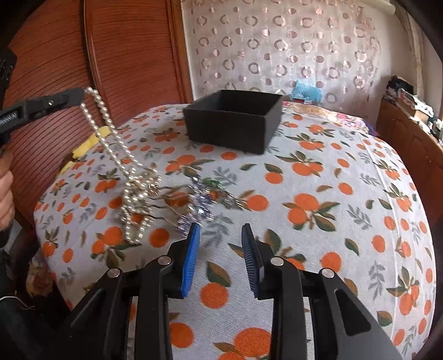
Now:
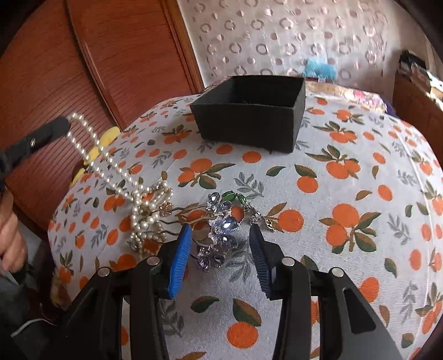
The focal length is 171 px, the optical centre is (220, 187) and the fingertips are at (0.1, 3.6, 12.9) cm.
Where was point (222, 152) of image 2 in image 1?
[205, 151]
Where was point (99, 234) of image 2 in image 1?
[88, 212]
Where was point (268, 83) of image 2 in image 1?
[250, 98]
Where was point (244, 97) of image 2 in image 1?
[228, 107]
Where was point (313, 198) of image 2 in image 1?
[278, 187]
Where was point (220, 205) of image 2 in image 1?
[200, 188]
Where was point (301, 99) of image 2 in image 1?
[276, 112]
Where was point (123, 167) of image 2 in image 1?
[116, 157]
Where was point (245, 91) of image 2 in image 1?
[229, 102]
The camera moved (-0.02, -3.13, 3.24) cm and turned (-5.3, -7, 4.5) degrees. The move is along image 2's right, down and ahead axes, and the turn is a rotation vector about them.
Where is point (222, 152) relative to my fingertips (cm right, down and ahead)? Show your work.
In image 1: (205, 151)
Lens distortion: small
Corrected for the turn = (205, 151) rotated by (5.3, 7, -4.5) degrees = (222, 135)
Disparity in y = 135 − 152 = -17 px
Pixels from centre = 135 − 187 = -52 px
Depth = (focal length × move down − pixels from centre × move ahead) / disparity = (171 × (-3.13) − (-52) × 3.24) / (-17) = (-535.23 − (-168.48)) / (-17) = -366.75 / (-17) = 21.6 cm
Right of the camera = (x − centre x) × depth / focal length = (222 − 220) × 21.6 / 171 = 0.3 cm
Down from the camera = (y − centre y) × depth / focal length = (152 − 187) × 21.6 / 171 = -4.4 cm
From the fingertips = (right, down, depth) − fingertips = (0.3, -4.4, 21.6) − (0.1, 3.6, 12.9) = (0.2, -8.0, 8.7) cm
Between the fingers? no
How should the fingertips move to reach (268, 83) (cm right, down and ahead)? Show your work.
In image 1: (250, 98)
Lens distortion: too large to triangulate
Depth by eye ≈ 23.1 cm
Right of the camera ≈ 7.7 cm
Down from the camera ≈ -16.6 cm
From the fingertips = (right, down, depth) − fingertips = (7.7, -16.6, 23.1) − (0.1, 3.6, 12.9) = (7.6, -20.2, 10.2) cm
Between the fingers? no
